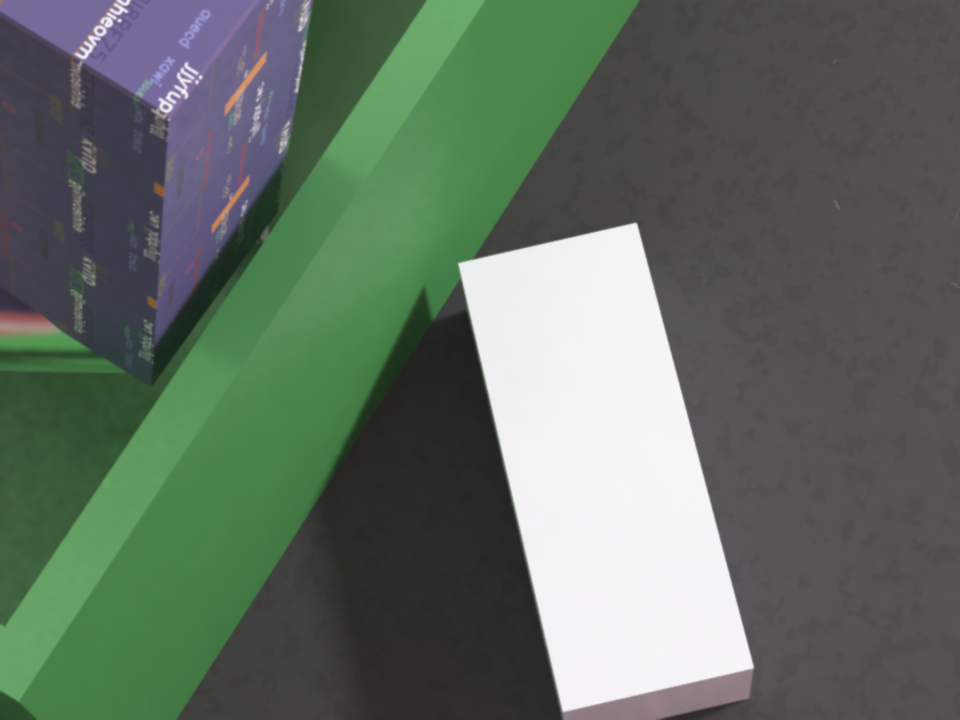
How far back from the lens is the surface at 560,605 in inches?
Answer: 25.9 inches.
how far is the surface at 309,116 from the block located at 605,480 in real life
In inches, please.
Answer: 6.1 inches.
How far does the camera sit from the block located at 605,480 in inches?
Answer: 26.4 inches.
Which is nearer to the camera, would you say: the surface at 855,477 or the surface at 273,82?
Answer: The surface at 273,82.
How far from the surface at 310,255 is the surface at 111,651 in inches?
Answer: 4.3 inches.
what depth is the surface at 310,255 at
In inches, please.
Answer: 23.8 inches.
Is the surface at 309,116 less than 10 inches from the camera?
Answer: No.
